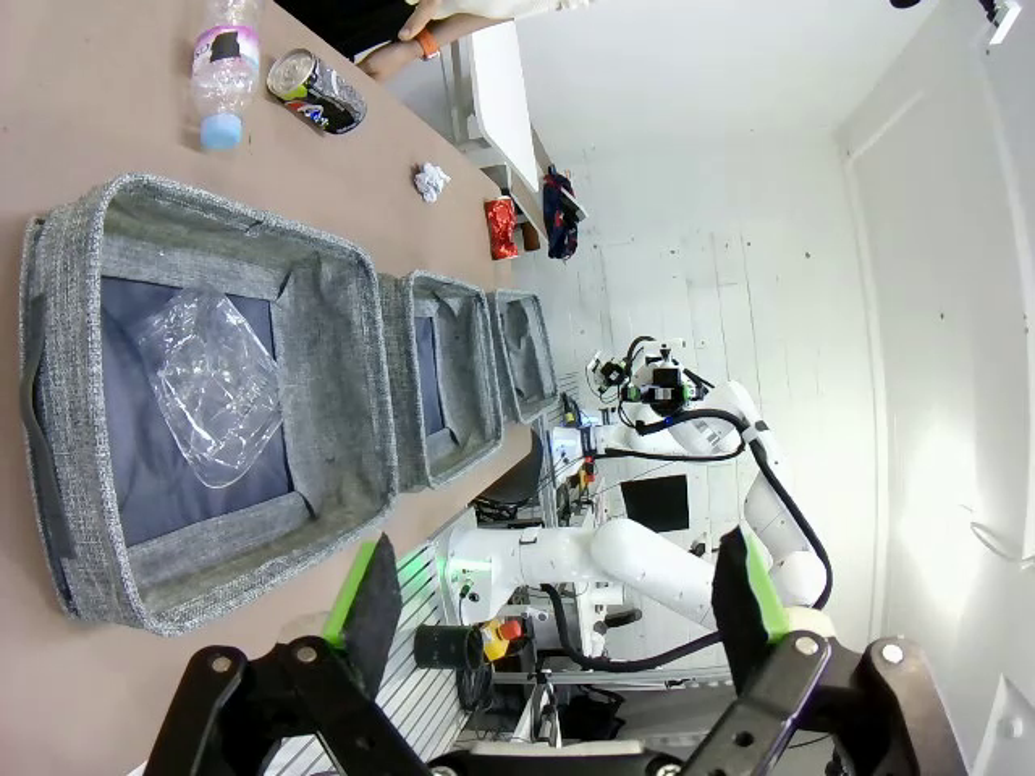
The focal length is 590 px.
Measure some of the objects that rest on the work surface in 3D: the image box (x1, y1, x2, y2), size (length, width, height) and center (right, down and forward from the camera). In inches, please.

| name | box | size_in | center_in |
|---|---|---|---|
| gray fabric basket | [19, 175, 398, 635] | [11.1, 8.8, 3.5] | [-7.3, 0.3, 13.7] |

